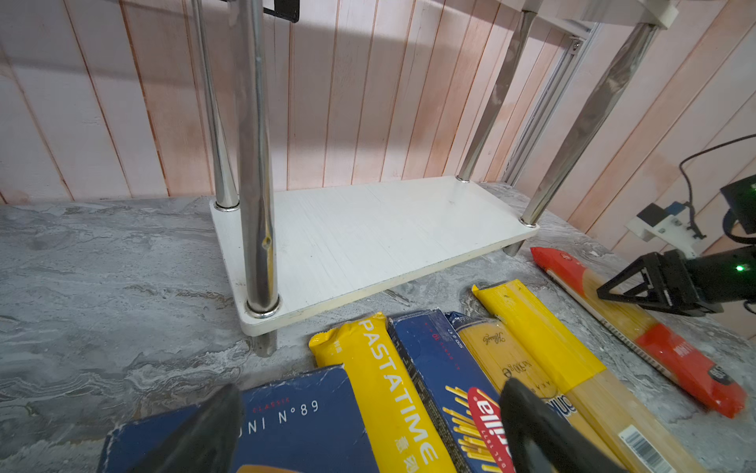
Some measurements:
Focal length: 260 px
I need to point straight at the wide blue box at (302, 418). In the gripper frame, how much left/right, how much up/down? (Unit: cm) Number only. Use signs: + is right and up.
-4.4, -8.7

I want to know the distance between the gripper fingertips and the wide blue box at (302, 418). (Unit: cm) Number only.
10.9

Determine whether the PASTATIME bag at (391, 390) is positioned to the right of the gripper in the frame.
Yes

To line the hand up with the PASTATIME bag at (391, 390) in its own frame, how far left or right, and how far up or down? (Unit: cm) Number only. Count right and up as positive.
2.1, -12.4

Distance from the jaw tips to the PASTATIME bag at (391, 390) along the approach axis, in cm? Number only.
9.4

